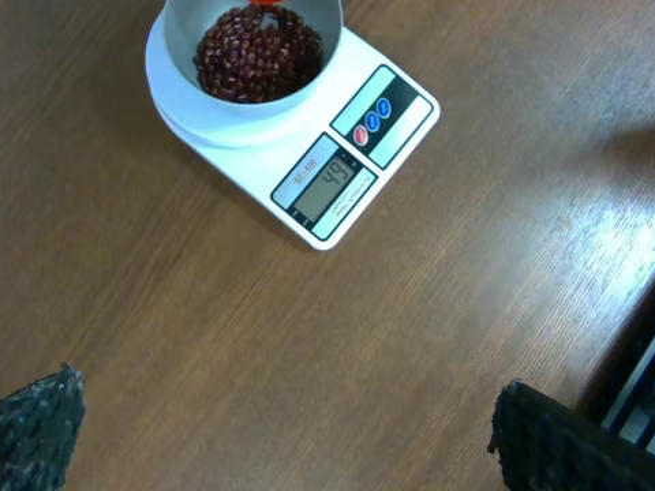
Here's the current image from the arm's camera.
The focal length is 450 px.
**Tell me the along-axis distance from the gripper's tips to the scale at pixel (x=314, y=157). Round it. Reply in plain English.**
The approach depth from the fingertips to the scale at pixel (x=314, y=157) is about 27 cm.

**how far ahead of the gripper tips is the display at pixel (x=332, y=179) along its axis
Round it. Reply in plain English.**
Ignoring sideways offset, the display at pixel (x=332, y=179) is ahead of the fingertips along the approach axis by 26 cm.

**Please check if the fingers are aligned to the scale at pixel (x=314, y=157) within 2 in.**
yes

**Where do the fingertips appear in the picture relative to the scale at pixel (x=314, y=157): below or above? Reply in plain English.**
In the picture, the fingertips are below the scale at pixel (x=314, y=157).

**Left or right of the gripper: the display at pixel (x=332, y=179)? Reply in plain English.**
From the hand's current position, the display at pixel (x=332, y=179) is to the right.

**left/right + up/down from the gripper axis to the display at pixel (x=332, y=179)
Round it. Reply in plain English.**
To line the gripper up with the display at pixel (x=332, y=179) in its own frame, it should move 3 cm to the right and 3 cm down.

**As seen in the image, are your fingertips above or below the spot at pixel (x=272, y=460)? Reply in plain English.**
The fingertips appear above the spot at pixel (x=272, y=460) in the image.

